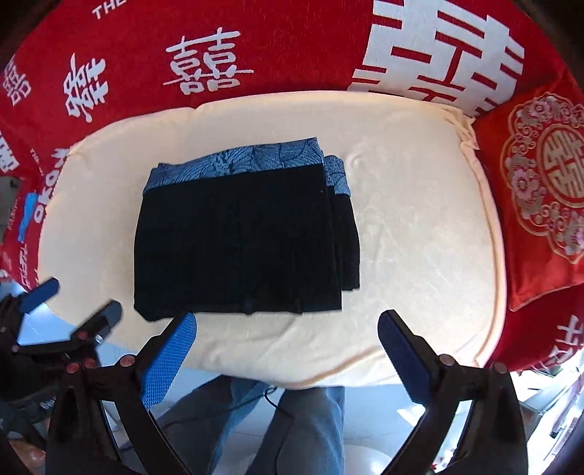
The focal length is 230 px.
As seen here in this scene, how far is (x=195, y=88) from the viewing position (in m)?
0.35

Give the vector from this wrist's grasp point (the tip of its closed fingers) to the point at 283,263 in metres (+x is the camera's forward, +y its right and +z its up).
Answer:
(0.097, -0.005, 0.020)

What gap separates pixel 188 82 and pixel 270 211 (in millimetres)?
357

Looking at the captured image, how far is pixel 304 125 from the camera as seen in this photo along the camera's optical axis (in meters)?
0.34

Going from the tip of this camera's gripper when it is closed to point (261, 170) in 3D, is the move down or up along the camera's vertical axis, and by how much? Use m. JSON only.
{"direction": "up", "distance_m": 0.125}

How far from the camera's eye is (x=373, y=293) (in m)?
0.28

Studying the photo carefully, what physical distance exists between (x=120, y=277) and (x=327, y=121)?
45.9cm

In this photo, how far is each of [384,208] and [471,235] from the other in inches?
6.50

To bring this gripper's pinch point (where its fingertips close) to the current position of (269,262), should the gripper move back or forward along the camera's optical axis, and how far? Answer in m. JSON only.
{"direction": "forward", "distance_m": 0.099}

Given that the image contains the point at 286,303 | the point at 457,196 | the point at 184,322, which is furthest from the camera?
the point at 457,196

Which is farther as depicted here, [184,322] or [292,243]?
[292,243]

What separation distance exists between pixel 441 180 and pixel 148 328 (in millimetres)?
550

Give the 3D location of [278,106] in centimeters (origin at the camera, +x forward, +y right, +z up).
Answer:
(35.5, -1.7, 25.7)

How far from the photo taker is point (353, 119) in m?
0.34

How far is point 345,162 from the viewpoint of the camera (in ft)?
1.05

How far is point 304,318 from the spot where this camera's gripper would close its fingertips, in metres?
0.16

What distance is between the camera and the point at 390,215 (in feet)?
0.97

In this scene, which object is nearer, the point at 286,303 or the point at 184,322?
the point at 184,322

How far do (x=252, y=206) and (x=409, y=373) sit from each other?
0.21 metres

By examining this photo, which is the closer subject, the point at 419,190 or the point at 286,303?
the point at 286,303

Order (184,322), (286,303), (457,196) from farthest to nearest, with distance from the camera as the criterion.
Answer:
(457,196), (286,303), (184,322)

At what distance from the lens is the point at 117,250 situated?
13.08 inches

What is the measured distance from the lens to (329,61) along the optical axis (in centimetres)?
28.1

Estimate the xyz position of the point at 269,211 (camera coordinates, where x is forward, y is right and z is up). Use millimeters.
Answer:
(238, -19, 38)

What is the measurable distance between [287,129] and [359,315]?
12.27 inches

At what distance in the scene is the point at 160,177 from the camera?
25.8cm

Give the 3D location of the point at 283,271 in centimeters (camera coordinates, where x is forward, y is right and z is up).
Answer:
(22.5, -0.4, -2.4)
